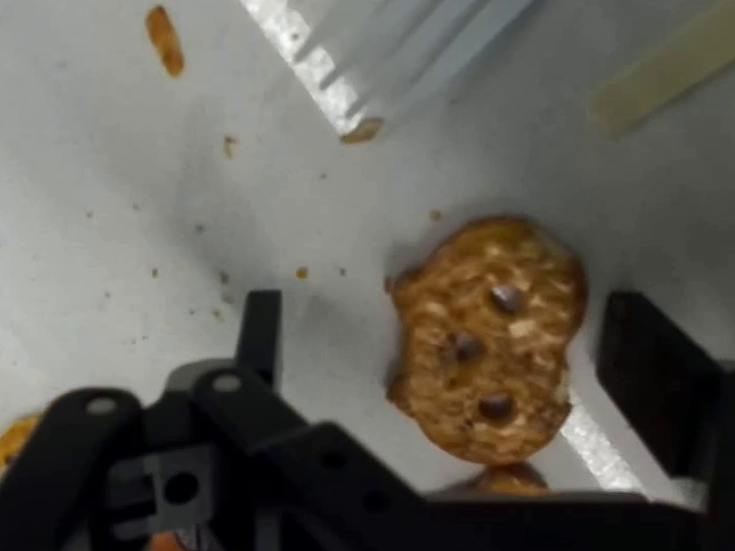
Depth of point (488, 5) from the viewer, in millimetres? Reply in plain English.
Its depth is about 143 millimetres.
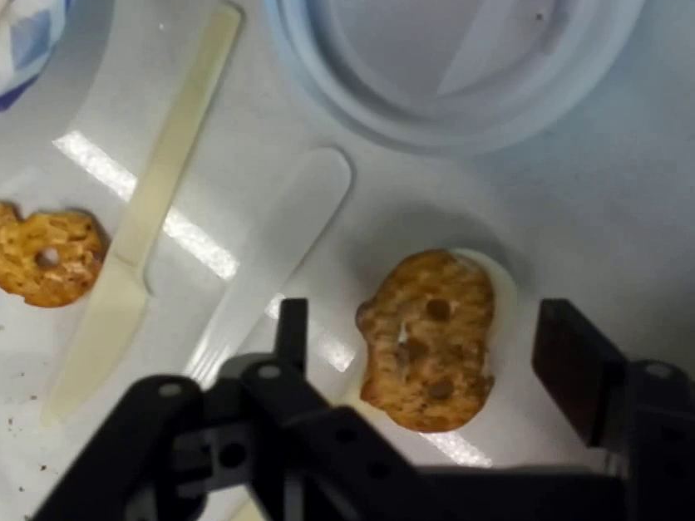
Depth of point (49, 329) from the viewer, in millimetres? Reply in plain English.
Its depth is about 195 millimetres.
